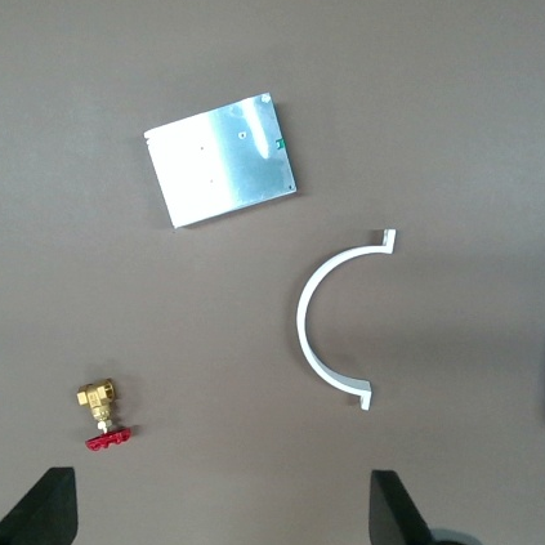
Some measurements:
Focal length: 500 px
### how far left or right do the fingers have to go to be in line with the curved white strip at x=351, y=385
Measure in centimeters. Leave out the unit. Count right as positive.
12

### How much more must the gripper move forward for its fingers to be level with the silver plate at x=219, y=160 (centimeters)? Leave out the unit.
35

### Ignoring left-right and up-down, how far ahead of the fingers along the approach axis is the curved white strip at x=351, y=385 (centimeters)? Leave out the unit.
38

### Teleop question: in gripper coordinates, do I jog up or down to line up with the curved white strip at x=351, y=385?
down

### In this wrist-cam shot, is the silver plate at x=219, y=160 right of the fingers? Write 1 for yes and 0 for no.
0

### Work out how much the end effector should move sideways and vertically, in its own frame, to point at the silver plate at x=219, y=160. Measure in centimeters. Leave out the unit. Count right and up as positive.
(-2, 18)

